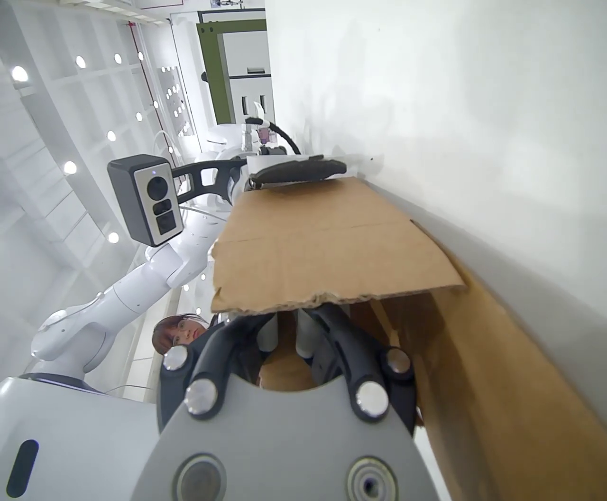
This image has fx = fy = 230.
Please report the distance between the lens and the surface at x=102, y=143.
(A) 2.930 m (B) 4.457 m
B
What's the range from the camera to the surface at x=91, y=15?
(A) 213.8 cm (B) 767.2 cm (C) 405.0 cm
C
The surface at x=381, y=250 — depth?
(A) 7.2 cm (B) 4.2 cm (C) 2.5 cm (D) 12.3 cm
A
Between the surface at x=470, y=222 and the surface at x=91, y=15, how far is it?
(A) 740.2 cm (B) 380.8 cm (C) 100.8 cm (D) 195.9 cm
A
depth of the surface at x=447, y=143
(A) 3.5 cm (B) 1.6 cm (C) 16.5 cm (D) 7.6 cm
D
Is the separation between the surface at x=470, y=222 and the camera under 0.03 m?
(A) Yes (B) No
B
